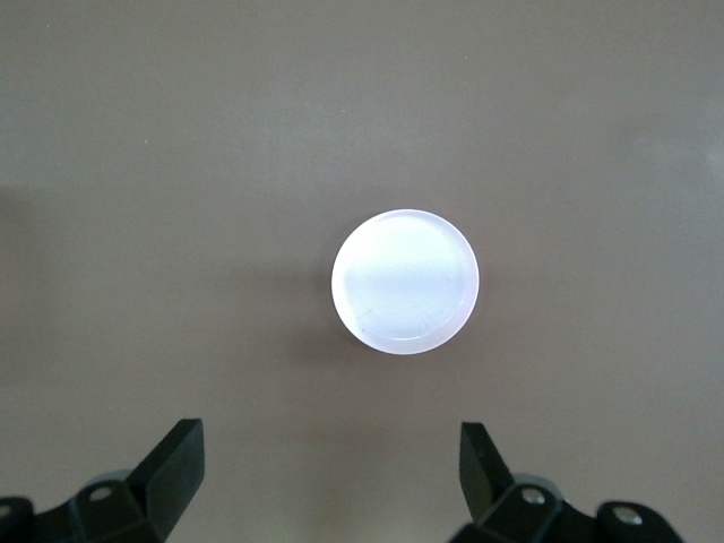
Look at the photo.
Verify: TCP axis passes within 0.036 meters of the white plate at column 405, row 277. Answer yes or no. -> No
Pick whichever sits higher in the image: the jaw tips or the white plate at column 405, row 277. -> The white plate at column 405, row 277 is higher in the image.
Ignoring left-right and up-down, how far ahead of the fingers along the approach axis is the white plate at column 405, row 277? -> 0.397 meters from the fingertips.
